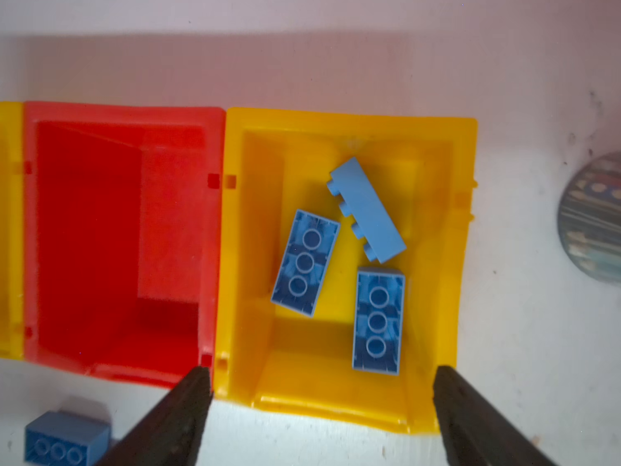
For the light blue rectangular plastic brick at 348,184 and the yellow bin at 282,354, which is farther from the camera?
(1) the yellow bin
(2) the light blue rectangular plastic brick
Answer:
(1) the yellow bin
How far is the blue lego at 313,232 from me, looking through this camera?
(1) 4.5 inches
(2) 12.6 inches
(3) 2.7 inches
(4) 7.5 inches
Answer:
(4) 7.5 inches
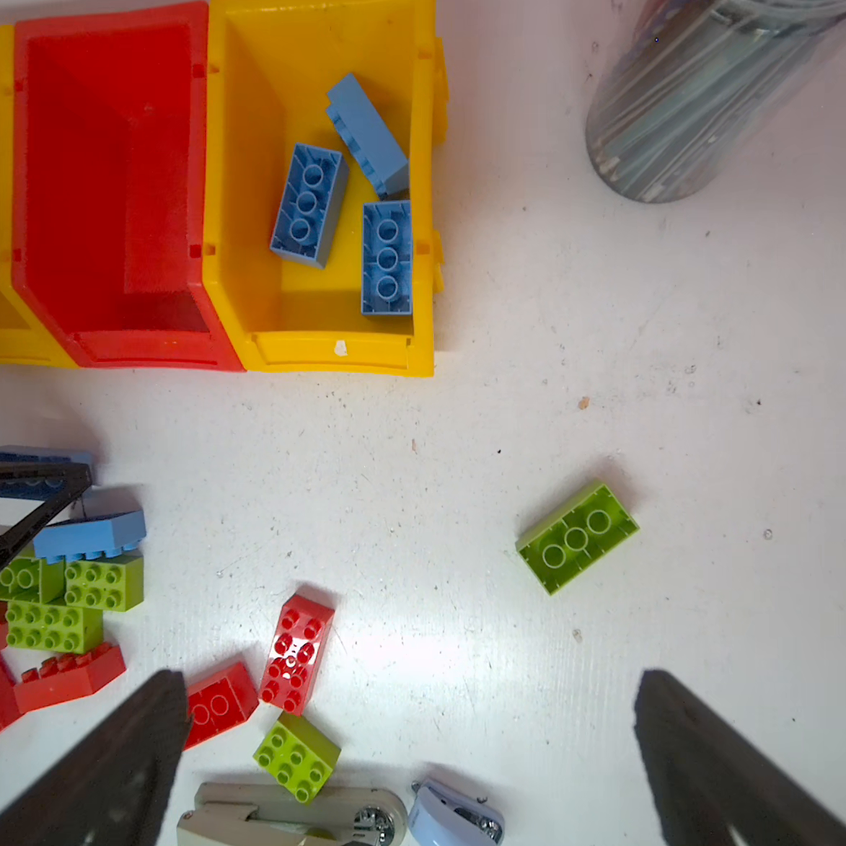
How far is the light blue rectangular plastic brick at 319,172 from me, looking through this camera?
(1) 5.5 inches
(2) 11.9 inches
Answer:
(2) 11.9 inches
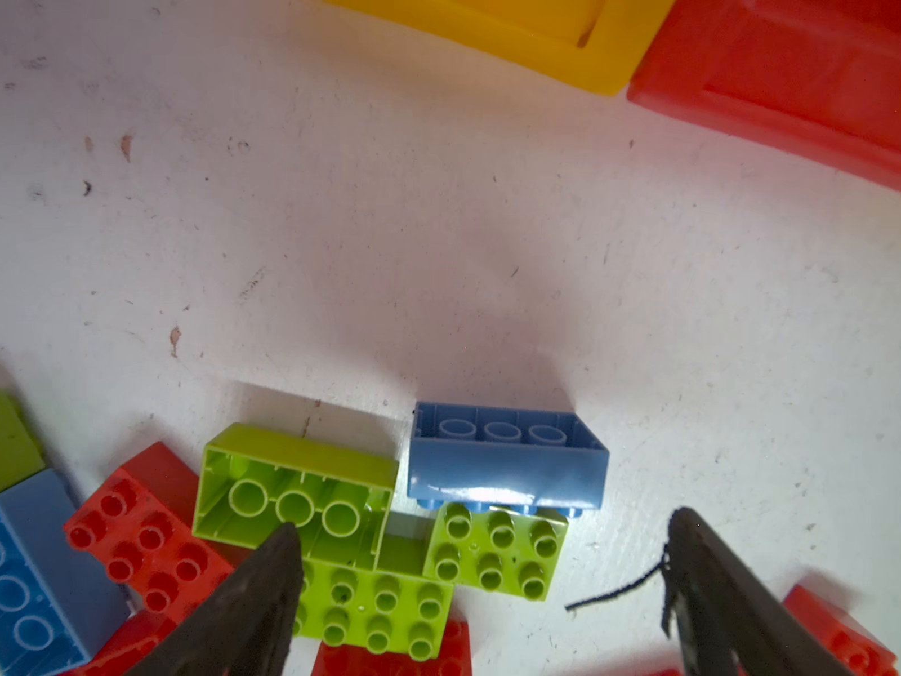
How far is the yellow plastic bin at 581,40 from me, looking through this camera?
(1) 6.4 inches
(2) 2.3 inches
(3) 3.8 inches
Answer:
(3) 3.8 inches
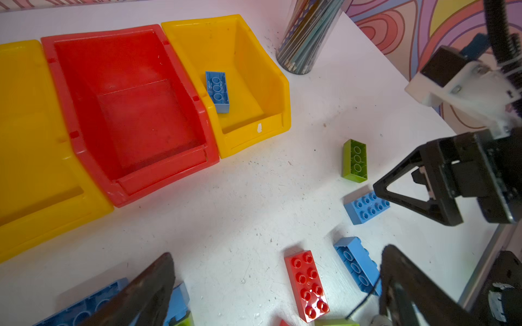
How far is the blue brick at 367,206 from me, looking through this camera?
(1) 11.0 inches
(2) 22.8 inches
(3) 15.8 inches
Answer:
(1) 11.0 inches
